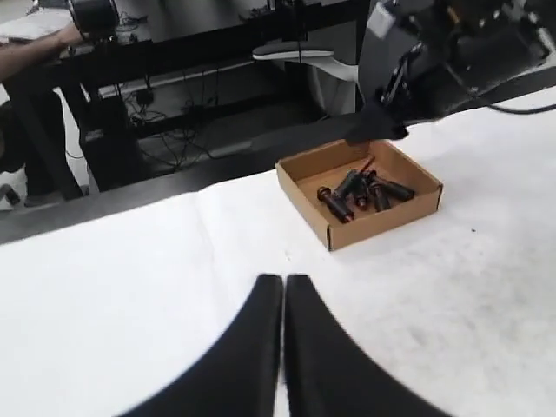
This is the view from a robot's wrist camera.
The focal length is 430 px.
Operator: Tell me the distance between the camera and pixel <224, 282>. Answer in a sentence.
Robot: Measured from the camera, pixel <224, 282> is 46.8 cm away.
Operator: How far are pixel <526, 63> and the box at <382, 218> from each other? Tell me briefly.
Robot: Straight-line distance, pixel <526, 63> to the box at <382, 218>: 20.9 cm.
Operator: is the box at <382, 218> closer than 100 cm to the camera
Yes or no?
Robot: yes
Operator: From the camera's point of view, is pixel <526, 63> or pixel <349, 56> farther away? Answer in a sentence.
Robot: Between pixel <526, 63> and pixel <349, 56>, the one that lies farther from the camera is pixel <349, 56>.
